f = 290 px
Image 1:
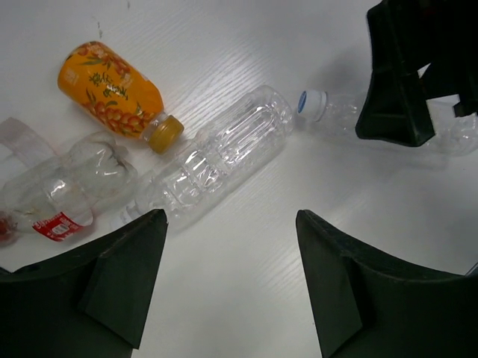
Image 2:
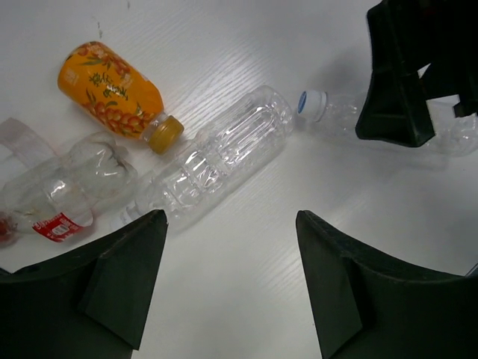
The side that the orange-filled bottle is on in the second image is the left.
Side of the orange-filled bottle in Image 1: left.
